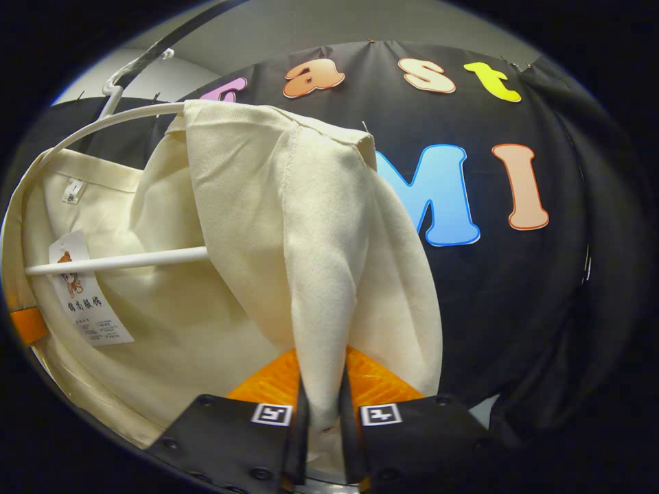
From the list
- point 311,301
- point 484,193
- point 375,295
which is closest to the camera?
point 311,301

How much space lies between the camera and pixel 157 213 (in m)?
0.090

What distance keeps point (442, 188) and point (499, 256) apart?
11.19 inches

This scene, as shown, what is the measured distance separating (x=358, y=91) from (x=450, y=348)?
0.991 metres

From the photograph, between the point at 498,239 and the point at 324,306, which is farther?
the point at 498,239

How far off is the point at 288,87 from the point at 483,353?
4.215ft

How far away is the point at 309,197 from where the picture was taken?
95 millimetres

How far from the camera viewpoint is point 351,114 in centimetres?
53.6

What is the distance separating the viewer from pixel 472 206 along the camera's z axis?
49.0 centimetres

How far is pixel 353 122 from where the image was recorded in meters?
0.537

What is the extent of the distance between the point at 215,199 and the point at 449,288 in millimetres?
620

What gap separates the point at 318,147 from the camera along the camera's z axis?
3.83 inches

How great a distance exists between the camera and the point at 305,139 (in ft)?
0.323

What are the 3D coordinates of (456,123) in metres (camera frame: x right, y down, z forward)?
(0.369, -0.409, 0.462)

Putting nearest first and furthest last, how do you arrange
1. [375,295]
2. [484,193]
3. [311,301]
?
[311,301] < [375,295] < [484,193]

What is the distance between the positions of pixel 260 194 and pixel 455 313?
26.11 inches

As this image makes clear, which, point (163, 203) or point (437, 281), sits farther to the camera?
point (437, 281)

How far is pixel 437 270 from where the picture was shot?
0.543m

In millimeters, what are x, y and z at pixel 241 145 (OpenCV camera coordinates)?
(-47, -62, 99)

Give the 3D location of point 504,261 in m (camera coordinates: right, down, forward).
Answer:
(0.517, 0.045, 0.494)

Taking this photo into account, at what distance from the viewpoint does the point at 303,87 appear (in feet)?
1.835

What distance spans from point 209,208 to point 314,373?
10.6 cm
